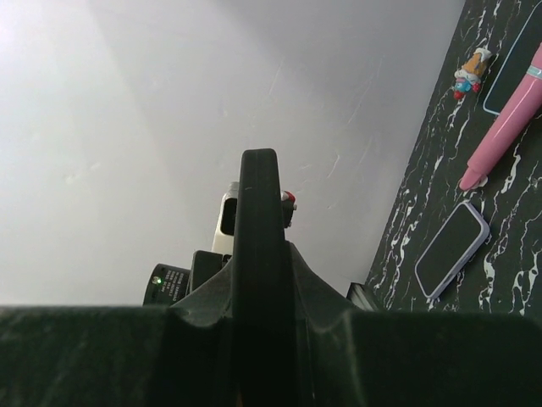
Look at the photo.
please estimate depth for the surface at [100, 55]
69.0 centimetres.
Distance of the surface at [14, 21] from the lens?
66.8 centimetres.
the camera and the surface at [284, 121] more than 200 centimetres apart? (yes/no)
No.
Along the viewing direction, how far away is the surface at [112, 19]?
67.6 centimetres.
